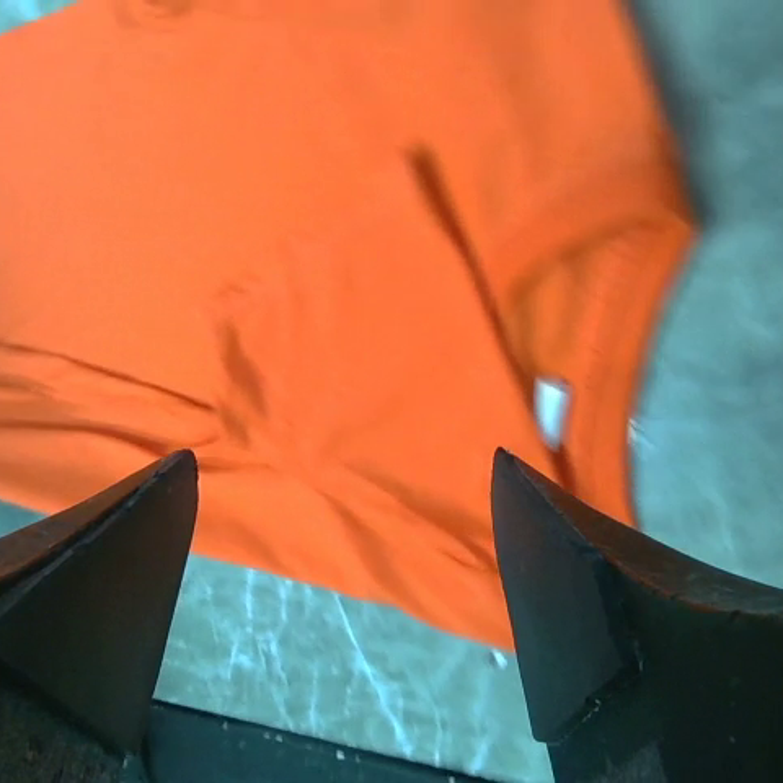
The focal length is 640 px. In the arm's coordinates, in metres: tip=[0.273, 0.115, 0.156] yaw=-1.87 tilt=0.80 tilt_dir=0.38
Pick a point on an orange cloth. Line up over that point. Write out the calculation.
Orange cloth: at (291, 240)
Where the gripper would land: (546, 351)
Gap right in the picture ≈ -0.133 m
Gap up in the picture ≈ 0.041 m
Picture right, in the arm's axes = (cos(yaw), sin(yaw)) = (cos(-1.87), sin(-1.87)) = (-0.295, -0.956)
Picture up, in the arm's axes = (-sin(yaw), cos(yaw)) = (0.956, -0.295)
Move = gap right × picture right + gap up × picture up = -0.133 × (-0.295, -0.956) + 0.041 × (0.956, -0.295) = (0.078, 0.115) m
Target = tip + move = (0.273, 0.115) + (0.078, 0.115) = (0.351, 0.230) m
Length of the move = √(0.078² + 0.115²) = 0.139 m
Lined up before the move (within 0.02 m)? 0.139 ≥ 0.02, so no
